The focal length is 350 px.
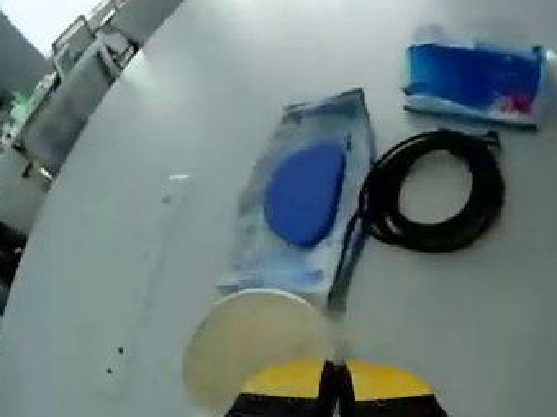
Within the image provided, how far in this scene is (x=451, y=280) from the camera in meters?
0.225

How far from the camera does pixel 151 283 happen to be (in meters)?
0.427

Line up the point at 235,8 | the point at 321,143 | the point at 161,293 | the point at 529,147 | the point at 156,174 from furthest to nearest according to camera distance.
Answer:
1. the point at 235,8
2. the point at 156,174
3. the point at 161,293
4. the point at 321,143
5. the point at 529,147

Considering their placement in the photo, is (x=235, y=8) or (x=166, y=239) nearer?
(x=166, y=239)

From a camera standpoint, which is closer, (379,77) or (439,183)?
(439,183)

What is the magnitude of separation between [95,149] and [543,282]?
38.49 inches

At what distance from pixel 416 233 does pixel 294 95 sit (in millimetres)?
261

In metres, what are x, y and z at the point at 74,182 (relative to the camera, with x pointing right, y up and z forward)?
(-0.580, 0.065, 0.853)

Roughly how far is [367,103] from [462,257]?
200 millimetres

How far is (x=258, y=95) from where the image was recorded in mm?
483

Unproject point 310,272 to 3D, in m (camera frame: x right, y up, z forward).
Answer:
(0.025, -0.052, 0.280)

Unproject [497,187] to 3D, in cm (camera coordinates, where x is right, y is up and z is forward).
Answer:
(16.5, 1.6, 22.7)

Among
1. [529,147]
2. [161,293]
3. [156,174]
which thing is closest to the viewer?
[529,147]

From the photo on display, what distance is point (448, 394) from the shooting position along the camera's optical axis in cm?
19.0

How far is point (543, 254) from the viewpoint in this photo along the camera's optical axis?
0.623 feet

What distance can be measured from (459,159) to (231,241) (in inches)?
9.56

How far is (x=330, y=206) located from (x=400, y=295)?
0.099 meters

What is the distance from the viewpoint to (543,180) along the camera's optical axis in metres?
0.210

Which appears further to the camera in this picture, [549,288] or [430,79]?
[430,79]

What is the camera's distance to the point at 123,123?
0.796 metres

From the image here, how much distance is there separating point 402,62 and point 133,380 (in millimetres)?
503

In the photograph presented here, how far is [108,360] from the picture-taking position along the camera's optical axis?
0.421 m

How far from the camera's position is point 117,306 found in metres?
0.457
